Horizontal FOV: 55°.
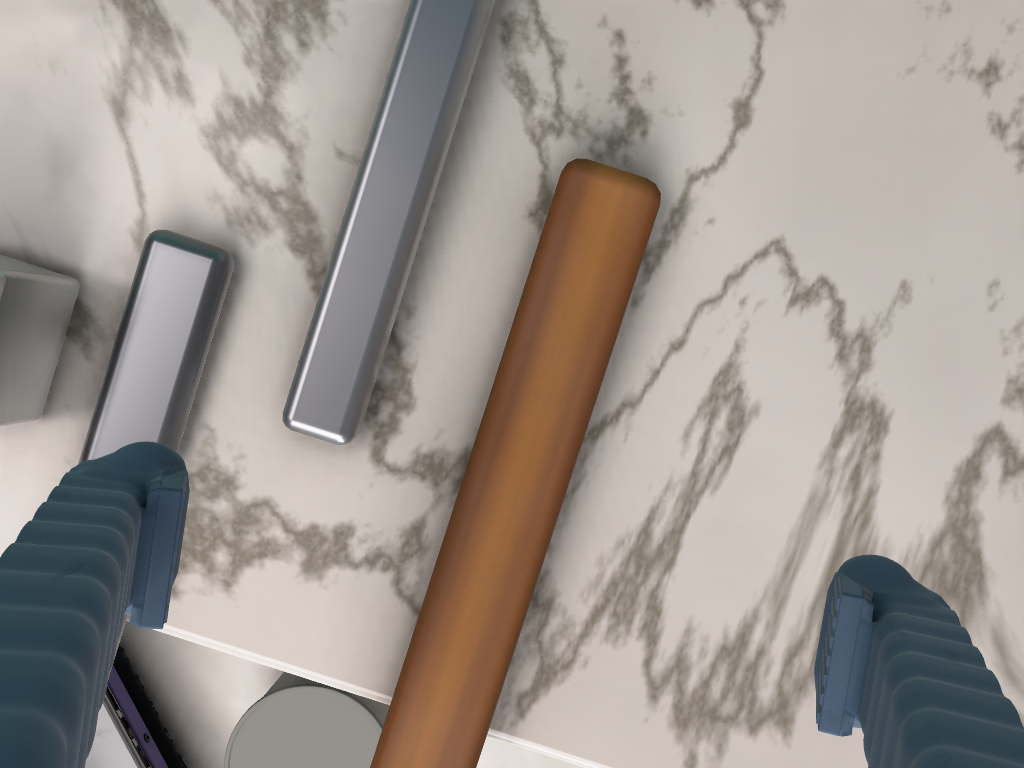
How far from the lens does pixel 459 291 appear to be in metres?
0.392

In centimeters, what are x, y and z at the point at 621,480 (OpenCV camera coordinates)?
(4.4, 3.9, 39.5)

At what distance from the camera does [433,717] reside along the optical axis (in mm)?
376

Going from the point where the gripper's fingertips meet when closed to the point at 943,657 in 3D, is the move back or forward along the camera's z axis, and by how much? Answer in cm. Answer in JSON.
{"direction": "back", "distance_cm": 8.0}

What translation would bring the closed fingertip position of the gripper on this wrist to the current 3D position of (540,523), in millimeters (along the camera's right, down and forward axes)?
(14, -5, 75)

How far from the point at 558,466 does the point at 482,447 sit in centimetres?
3.0

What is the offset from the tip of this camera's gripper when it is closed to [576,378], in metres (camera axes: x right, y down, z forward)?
(0.027, -0.060, 0.072)

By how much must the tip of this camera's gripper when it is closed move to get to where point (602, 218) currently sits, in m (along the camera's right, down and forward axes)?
(0.037, -0.120, 0.069)

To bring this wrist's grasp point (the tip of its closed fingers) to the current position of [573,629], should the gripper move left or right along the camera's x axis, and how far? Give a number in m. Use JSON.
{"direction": "right", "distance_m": 0.028}

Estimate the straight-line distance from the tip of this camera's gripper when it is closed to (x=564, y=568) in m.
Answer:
0.104

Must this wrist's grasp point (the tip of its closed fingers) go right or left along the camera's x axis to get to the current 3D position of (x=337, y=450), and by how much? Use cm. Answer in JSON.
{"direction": "left", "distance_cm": 6.8}

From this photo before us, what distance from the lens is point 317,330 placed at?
0.374 meters

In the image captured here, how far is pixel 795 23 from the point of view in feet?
1.265

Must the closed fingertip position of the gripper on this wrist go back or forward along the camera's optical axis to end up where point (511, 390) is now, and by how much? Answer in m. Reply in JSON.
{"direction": "forward", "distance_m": 0.073}

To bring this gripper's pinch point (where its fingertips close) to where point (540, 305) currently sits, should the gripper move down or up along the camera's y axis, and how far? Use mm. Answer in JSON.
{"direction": "up", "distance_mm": 88}

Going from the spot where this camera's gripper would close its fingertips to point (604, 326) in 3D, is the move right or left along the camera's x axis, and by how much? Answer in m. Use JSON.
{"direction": "right", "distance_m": 0.038}

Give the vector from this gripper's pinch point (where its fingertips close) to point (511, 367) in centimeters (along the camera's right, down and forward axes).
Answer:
(0.2, -6.4, 7.3)

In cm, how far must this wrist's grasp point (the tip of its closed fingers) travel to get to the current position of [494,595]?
8.0

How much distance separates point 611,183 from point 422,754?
230 mm
